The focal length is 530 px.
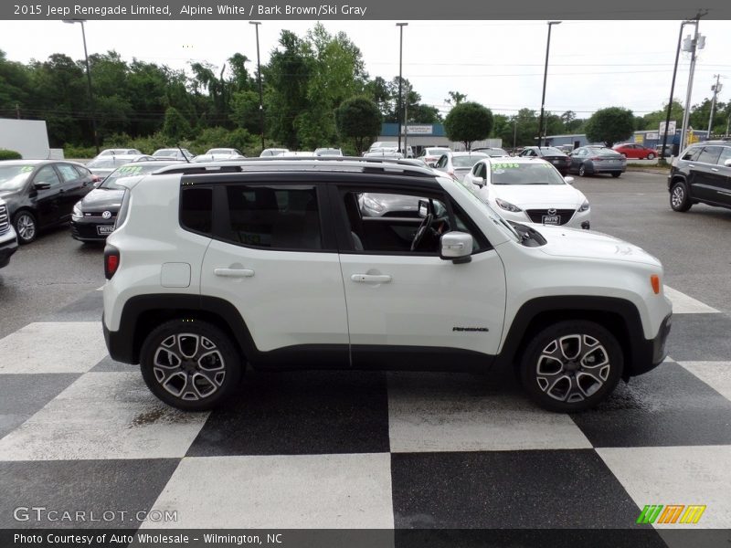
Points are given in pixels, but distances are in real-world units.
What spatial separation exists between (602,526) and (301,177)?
110 inches

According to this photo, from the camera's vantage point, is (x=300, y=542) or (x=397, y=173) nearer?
(x=300, y=542)

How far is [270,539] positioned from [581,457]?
6.46 ft

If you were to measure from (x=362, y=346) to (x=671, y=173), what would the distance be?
14.1 meters

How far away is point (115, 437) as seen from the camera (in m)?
3.66

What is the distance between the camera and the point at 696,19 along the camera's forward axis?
2745 centimetres

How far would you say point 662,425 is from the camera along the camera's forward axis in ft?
12.3

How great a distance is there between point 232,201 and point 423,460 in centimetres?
218

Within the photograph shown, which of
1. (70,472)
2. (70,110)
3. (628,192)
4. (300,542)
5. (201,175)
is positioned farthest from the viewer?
(70,110)

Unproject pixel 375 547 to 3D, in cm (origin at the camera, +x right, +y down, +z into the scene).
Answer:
(5, 134, 262)

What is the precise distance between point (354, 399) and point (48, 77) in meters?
87.8

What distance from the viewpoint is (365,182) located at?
3.78 m

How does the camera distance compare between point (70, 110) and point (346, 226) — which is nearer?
point (346, 226)

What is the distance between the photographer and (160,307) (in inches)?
147

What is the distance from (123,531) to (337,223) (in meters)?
2.23

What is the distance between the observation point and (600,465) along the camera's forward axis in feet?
10.8

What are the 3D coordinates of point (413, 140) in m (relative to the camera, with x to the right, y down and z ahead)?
(6.61, -18.44, 73.56)

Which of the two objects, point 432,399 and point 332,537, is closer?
point 332,537

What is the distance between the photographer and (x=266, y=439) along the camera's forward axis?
11.8 feet

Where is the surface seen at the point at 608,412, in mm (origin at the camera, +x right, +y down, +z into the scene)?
(1787, 1019, 3934)

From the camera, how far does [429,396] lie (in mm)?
4211

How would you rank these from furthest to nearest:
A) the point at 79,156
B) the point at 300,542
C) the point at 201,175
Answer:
the point at 79,156, the point at 201,175, the point at 300,542

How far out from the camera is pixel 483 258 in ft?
12.0
